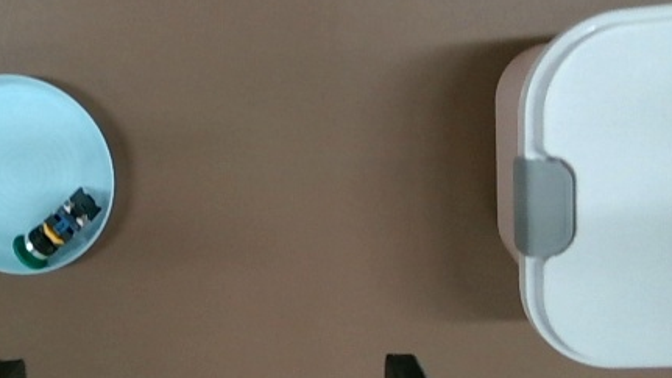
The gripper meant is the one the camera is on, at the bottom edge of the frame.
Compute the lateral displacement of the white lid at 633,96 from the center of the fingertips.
24.6 cm right, more or less.

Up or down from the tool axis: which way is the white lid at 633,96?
Move the gripper up.

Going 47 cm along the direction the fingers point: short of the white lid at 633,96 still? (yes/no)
No.

